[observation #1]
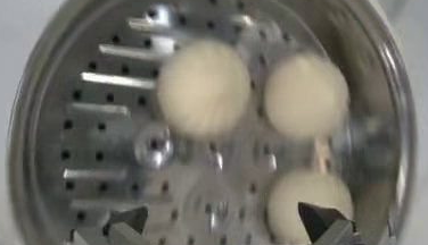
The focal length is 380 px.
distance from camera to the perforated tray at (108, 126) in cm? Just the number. 29
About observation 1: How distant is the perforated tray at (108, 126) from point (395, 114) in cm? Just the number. 23
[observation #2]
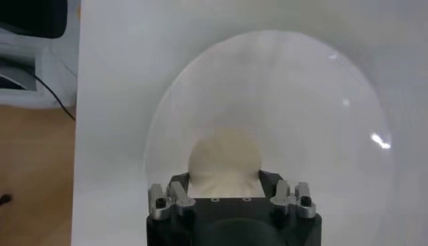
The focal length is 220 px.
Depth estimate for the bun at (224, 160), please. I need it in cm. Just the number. 23
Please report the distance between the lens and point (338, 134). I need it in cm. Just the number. 29
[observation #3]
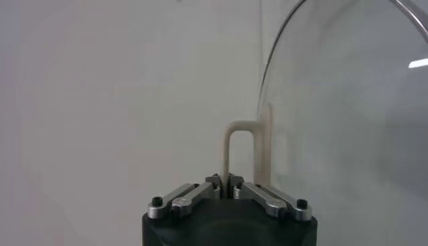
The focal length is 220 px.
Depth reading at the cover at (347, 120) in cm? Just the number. 25
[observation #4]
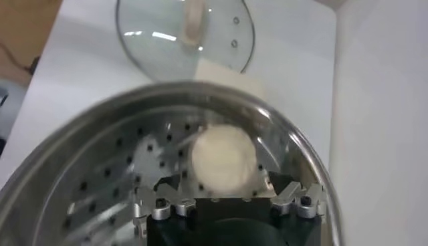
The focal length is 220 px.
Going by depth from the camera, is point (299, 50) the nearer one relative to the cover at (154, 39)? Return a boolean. false
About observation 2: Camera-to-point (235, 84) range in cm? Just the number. 26
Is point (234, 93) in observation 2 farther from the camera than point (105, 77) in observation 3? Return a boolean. false
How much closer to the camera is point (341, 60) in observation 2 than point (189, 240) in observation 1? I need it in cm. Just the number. 5
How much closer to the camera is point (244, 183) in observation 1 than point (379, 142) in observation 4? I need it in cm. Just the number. 8
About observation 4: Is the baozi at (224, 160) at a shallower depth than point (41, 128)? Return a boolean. true
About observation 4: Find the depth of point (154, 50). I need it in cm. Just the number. 42
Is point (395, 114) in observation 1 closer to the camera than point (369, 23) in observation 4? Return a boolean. true
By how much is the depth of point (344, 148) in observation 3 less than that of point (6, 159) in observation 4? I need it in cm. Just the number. 7
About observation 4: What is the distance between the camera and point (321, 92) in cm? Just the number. 52
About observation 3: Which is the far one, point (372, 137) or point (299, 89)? point (299, 89)
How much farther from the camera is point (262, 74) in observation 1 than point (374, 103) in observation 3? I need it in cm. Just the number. 12
